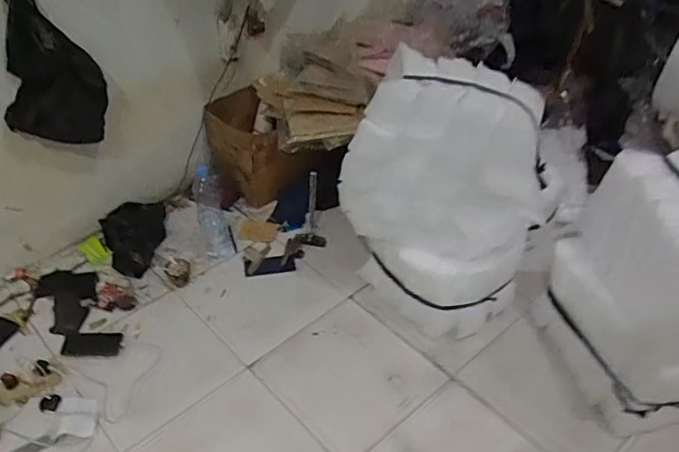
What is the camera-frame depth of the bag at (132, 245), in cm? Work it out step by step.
Edge pixels: (136, 202), (136, 279)
Physical span across the line of sight ≈ 25.8 cm
Apparent span = 279 - 202 = 77 px
Focal length ≈ 530 px
Depth = focal length · physical span / apparent span = 530 · 25.8 / 77 = 177.6 cm
